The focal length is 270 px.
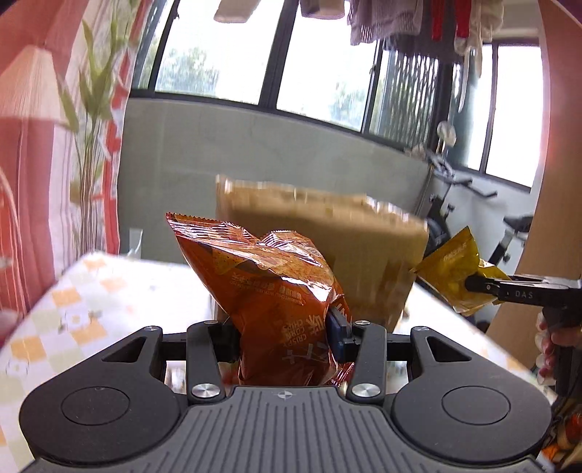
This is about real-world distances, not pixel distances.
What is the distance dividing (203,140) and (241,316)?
4.886 feet

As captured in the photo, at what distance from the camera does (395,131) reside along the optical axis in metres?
1.973

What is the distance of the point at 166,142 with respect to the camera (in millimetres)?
1313

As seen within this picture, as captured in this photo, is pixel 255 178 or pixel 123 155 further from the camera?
pixel 255 178

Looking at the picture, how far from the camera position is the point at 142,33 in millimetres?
561

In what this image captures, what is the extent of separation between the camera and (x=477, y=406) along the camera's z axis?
1.77 inches

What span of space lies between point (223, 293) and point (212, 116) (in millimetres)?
1504

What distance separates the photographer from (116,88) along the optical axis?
55.4 cm

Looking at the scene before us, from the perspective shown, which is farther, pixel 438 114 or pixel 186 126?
pixel 438 114

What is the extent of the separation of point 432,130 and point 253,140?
1616mm

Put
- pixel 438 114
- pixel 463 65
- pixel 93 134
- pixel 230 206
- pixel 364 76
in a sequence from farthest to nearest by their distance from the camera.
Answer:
pixel 438 114 > pixel 364 76 > pixel 463 65 > pixel 93 134 > pixel 230 206

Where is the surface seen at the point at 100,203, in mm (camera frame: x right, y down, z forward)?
(-526, -120, 637)

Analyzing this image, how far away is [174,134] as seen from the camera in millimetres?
1315

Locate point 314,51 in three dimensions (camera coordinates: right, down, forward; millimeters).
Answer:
(188, -1321, 1499)

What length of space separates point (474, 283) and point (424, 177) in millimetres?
1984

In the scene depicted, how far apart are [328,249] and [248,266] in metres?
0.233

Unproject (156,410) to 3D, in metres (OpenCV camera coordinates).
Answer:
(-0.030, 0.038, 0.049)

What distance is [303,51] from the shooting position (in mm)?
1480

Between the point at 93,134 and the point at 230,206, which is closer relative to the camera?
the point at 230,206

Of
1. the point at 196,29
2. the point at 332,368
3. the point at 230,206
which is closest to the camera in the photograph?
the point at 332,368

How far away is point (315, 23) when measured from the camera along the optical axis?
1.408 metres

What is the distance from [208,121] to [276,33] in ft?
2.573

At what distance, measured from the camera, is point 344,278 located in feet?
1.141
